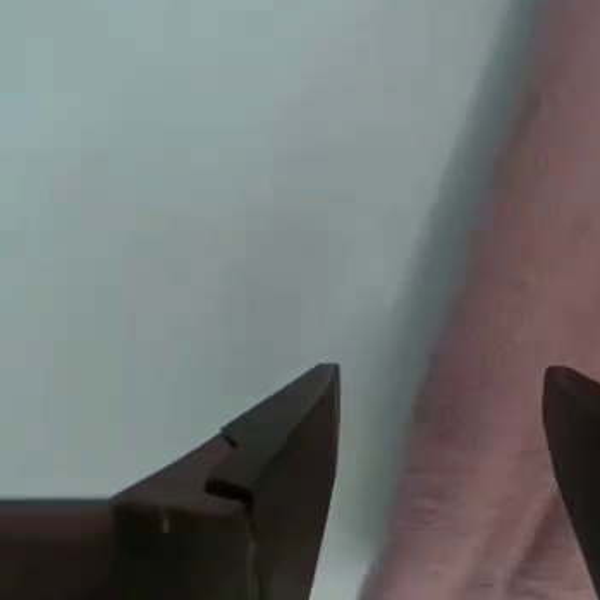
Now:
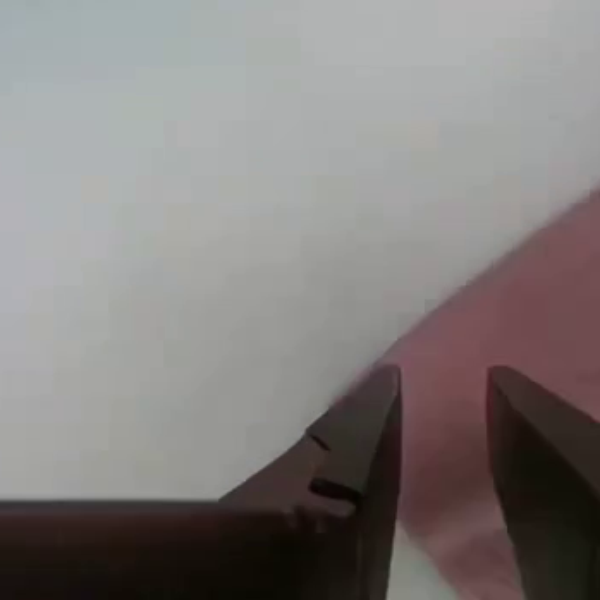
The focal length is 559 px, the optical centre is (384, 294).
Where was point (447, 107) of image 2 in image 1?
[172, 30]
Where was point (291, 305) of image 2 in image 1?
[67, 289]
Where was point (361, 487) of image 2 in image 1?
on the gripper
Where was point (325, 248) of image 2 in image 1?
[84, 220]
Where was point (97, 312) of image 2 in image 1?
out of view
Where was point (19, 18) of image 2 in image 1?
out of view
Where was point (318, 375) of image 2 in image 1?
[119, 350]
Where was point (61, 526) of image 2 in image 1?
on the gripper
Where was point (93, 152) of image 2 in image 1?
out of view
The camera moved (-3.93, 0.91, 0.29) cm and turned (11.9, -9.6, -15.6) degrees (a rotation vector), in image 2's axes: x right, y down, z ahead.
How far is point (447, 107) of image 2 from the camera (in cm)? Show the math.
Same point in image 1: (172, 30)
Lens distortion: small
Corrected for the turn = (172, 30) rotated by (-11.9, 9.6, 15.6) degrees = (339, 138)
Parallax in x = 339 - 447 = -108 px
Pixels from centre = 339 - 384 = -45 px
Depth = (focal length * move right - pixels from centre * move ahead) / parallax = (559 * (-3.93) - (-45) * 0.29) / (-108) = (-2196.87 - (-13.05)) / (-108) = -2183.82 / (-108) = 20.2 cm
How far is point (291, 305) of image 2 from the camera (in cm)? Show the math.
Same point in image 1: (67, 289)
Lens distortion: small
Corrected for the turn = (67, 289) rotated by (-11.9, 9.6, 15.6) degrees = (176, 333)
Parallax in x = 176 - 291 = -115 px
Pixels from centre = 176 - 384 = -208 px
Depth = (focal length * move right - pixels from centre * move ahead) / parallax = (559 * (-3.93) - (-208) * 0.29) / (-115) = (-2196.87 - (-60.32)) / (-115) = -2136.55 / (-115) = 18.6 cm
